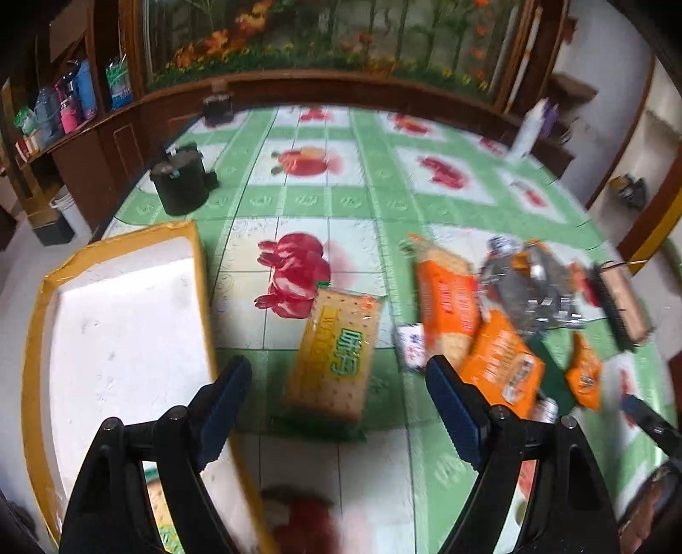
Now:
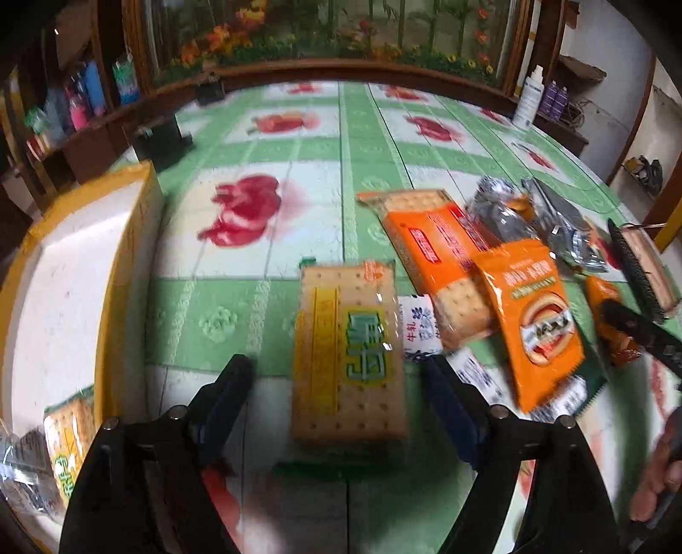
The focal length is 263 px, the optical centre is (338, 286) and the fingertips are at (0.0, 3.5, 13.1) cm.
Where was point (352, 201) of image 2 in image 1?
[392, 271]
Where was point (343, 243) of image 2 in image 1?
[392, 315]
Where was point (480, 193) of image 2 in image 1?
[491, 255]
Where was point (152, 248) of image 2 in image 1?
[210, 315]
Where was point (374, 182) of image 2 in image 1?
[407, 247]
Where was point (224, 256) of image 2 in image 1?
[290, 327]
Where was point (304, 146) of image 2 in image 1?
[335, 198]
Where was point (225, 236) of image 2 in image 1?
[286, 306]
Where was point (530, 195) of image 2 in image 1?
[530, 259]
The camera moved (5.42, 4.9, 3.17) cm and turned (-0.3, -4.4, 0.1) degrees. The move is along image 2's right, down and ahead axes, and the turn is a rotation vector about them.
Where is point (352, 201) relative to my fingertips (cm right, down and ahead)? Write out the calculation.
Same point in image 1: (392, 271)
Lens distortion: small
Corrected for the turn = (392, 271) rotated by (0.3, 4.4, -0.1) degrees = (413, 269)
Disparity in y = 269 − 201 = 68 px
Pixels from centre = 269 − 286 = -17 px
Depth = (focal length × move down − pixels from centre × move ahead) / disparity = (263 × 4.9 − (-17) × 3.17) / 68 = (1288.7 − (-53.89)) / 68 = 1342.59 / 68 = 19.7 cm
Right of the camera ≈ 1.0 cm
Down from the camera ≈ -6.6 cm
Offset = (right, down, depth) − fingertips = (1.0, -6.6, 19.7) − (0.0, 3.5, 13.1) = (1.0, -10.1, 6.6) cm
Between the fingers? no
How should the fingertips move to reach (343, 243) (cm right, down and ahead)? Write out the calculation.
Same point in image 1: (392, 315)
Lens distortion: small
Corrected for the turn = (392, 315) rotated by (0.3, 4.4, -0.1) degrees = (413, 314)
Disparity in y = 314 − 243 = 71 px
Pixels from centre = 314 − 286 = 28 px
Depth = (focal length × move down − pixels from centre × move ahead) / disparity = (263 × 4.9 − 28 × 3.17) / 71 = (1288.7 − 88.76) / 71 = 1199.94 / 71 = 16.9 cm
Right of the camera = (x − centre x) × depth / focal length = (343 − 338) × 16.9 / 263 = 0.3 cm
Down from the camera = (y − centre y) × depth / focal length = (243 − 286) × 16.9 / 263 = -2.8 cm
Offset = (right, down, depth) − fingertips = (0.3, -2.8, 16.9) − (0.0, 3.5, 13.1) = (0.3, -6.3, 3.8) cm
Between the fingers? no
